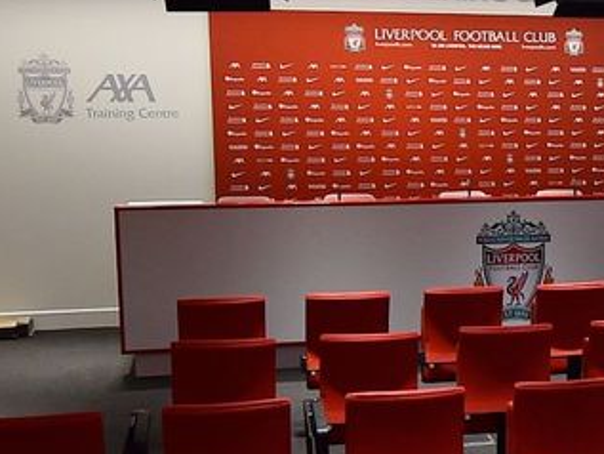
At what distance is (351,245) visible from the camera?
8892mm

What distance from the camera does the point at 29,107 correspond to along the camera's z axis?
35.9 feet

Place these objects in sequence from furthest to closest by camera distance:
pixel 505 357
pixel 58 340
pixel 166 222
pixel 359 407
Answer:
pixel 58 340, pixel 166 222, pixel 505 357, pixel 359 407

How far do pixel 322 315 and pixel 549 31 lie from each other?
5.56 meters

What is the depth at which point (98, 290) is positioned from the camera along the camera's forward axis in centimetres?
1114

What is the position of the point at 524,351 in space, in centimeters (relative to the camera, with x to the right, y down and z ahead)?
(115, 64, 589)

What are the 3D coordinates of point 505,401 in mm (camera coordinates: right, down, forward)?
(1055, 903, 5934)

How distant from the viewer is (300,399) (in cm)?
808

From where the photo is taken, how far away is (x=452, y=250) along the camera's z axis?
9005mm

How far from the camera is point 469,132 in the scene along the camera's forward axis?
1159 cm

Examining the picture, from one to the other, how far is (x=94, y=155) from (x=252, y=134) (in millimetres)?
1469

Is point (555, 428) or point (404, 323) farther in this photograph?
point (404, 323)

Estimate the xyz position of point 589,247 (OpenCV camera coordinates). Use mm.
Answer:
(2288, 156, 9096)

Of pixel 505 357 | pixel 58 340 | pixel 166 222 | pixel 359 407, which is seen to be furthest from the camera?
pixel 58 340

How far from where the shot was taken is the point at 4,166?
36.0 feet

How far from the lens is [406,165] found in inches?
454

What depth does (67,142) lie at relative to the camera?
434 inches

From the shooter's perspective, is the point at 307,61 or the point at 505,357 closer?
the point at 505,357

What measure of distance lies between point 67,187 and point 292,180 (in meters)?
2.09

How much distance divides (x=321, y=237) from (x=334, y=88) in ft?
9.33

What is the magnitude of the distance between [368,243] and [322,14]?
318 cm

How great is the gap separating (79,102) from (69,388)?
10.5 ft

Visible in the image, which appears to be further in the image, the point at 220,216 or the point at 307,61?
the point at 307,61
